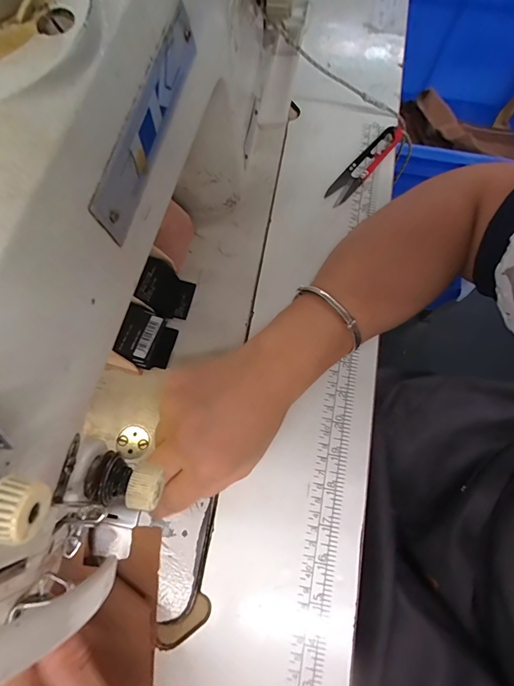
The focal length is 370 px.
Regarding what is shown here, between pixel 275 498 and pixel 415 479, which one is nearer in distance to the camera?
pixel 275 498

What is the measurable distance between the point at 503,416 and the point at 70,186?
50.5 centimetres

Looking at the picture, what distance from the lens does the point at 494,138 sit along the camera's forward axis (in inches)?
24.88

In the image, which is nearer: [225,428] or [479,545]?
[225,428]

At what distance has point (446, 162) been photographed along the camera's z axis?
46.6 centimetres

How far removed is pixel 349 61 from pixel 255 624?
57.3cm

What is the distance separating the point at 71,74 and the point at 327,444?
0.880ft

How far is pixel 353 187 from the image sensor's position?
36.3 centimetres

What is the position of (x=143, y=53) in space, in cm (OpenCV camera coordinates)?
(-4.3, -10.9, 14.0)

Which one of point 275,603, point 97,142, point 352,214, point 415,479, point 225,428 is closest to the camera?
point 97,142

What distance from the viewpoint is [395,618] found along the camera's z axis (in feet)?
1.08

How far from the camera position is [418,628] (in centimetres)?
32.7

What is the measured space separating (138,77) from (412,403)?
0.43 m

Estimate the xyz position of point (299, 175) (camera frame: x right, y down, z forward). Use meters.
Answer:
(0.042, -0.164, 0.366)

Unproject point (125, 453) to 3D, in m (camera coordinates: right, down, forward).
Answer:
(-0.103, 0.086, 0.292)

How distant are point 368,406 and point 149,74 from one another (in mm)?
261

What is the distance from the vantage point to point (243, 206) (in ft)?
1.16

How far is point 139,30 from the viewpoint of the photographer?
13.7 cm

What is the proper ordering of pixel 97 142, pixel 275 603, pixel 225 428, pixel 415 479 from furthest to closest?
pixel 415 479, pixel 275 603, pixel 225 428, pixel 97 142

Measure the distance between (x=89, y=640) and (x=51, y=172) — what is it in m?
0.28

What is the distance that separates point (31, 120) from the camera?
0.11 m

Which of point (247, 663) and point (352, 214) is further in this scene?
point (352, 214)

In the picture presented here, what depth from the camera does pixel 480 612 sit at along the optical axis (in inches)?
13.70
